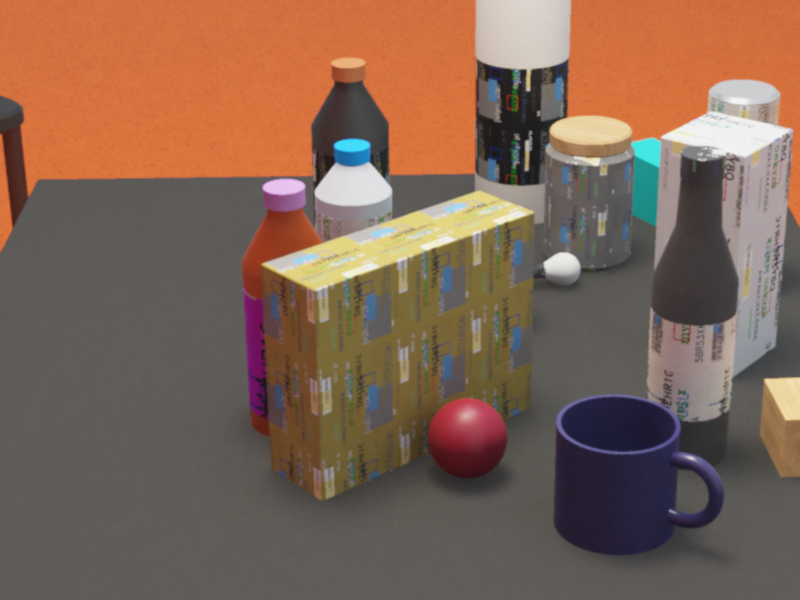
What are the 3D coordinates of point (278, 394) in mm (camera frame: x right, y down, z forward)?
(-85, 66, 1250)

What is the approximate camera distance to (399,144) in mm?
3735

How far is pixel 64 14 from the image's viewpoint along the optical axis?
468.3 centimetres

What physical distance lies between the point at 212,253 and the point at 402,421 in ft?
1.423

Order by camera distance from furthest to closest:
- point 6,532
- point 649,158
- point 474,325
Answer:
1. point 649,158
2. point 474,325
3. point 6,532

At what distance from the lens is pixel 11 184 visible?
257.9cm

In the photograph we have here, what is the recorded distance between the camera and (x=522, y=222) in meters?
1.293

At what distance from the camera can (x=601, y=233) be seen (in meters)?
1.578

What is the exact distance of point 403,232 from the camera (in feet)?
4.152

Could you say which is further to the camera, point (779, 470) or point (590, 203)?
point (590, 203)

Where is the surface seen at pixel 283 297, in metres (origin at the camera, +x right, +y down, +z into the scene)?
(-0.079, -0.002, 1.209)

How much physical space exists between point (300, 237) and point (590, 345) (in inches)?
12.06

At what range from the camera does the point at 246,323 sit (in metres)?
1.311

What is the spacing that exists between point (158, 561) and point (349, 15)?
3576 millimetres

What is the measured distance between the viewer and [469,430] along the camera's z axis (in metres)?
1.240

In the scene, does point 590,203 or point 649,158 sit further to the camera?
point 649,158

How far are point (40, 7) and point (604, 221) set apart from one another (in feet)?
11.310

